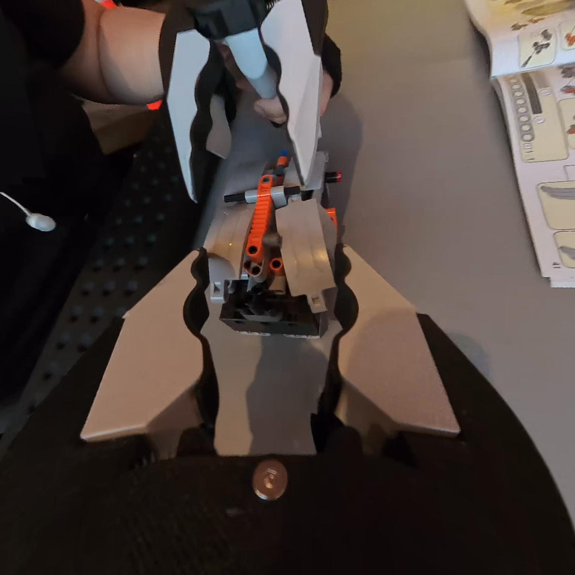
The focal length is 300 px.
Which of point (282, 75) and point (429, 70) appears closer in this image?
point (282, 75)

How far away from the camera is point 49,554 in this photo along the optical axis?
0.04m

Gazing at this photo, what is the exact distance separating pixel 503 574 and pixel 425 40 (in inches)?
15.27

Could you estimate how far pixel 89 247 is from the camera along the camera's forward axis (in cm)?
26.1

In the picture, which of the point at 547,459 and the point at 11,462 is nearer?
the point at 11,462

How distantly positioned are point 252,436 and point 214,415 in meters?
0.03

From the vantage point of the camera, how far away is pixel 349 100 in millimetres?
278

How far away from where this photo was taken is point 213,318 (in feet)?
0.71

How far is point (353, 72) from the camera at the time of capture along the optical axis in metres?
0.29

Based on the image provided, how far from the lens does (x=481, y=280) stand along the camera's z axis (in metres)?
0.18

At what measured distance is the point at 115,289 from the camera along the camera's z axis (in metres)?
0.22

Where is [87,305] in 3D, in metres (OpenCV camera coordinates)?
(-0.157, 0.013, 0.224)

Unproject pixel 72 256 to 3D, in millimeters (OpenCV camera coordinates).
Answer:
(-189, -27, 248)

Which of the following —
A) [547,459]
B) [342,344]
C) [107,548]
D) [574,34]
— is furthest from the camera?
[574,34]

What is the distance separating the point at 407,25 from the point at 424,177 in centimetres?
21.3

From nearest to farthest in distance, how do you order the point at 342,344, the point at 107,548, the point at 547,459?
the point at 107,548
the point at 342,344
the point at 547,459

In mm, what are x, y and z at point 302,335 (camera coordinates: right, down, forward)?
(8, 30, 189)

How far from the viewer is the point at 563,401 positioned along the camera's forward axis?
15.0 centimetres

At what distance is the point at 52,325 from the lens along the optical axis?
9.46 inches

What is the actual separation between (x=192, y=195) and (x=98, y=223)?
16.2 cm

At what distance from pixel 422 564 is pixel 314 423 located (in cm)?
13.3

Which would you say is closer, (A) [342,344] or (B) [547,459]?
(A) [342,344]

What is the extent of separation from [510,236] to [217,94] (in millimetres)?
209
